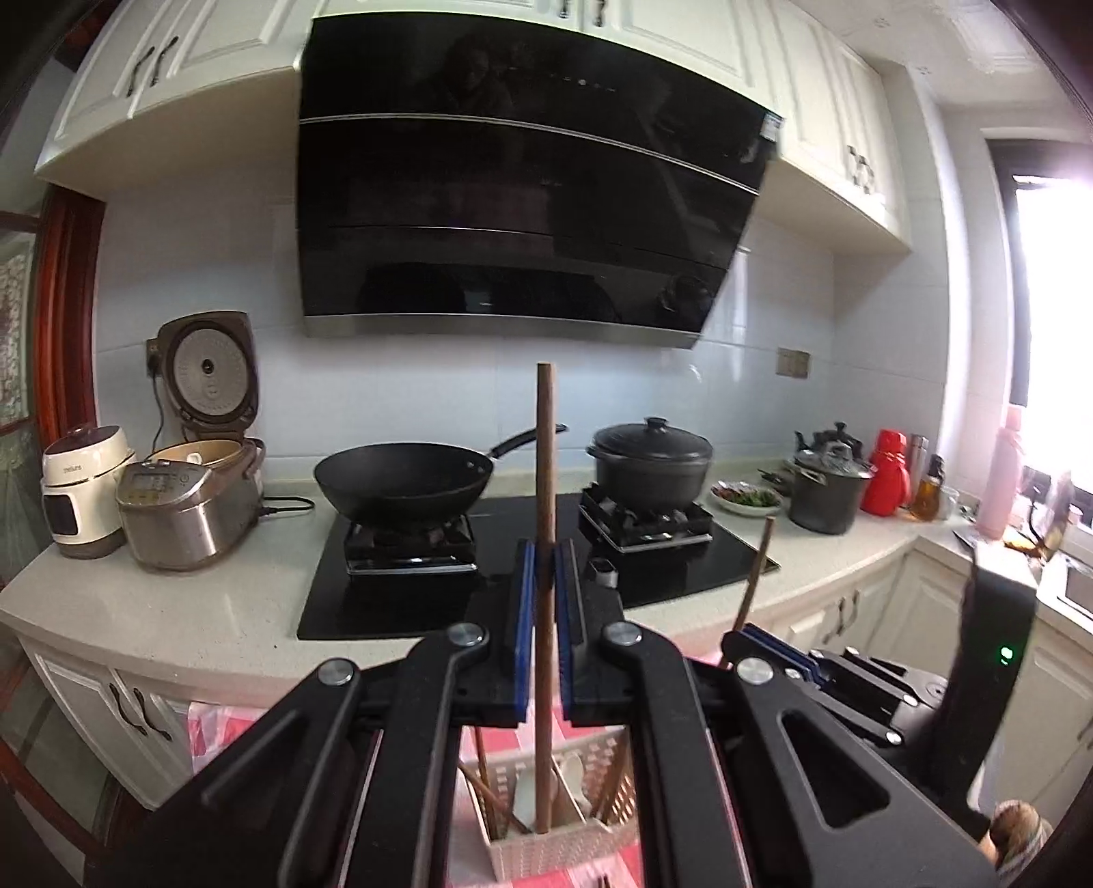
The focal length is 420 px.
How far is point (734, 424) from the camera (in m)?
1.213
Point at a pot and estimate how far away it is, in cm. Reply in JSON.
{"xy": [650, 466], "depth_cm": 70.3}
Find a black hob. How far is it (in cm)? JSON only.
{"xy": [366, 605], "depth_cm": 52.8}
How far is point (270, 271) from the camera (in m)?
0.736
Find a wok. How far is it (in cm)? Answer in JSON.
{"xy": [419, 479], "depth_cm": 78.4}
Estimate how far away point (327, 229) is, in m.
0.592
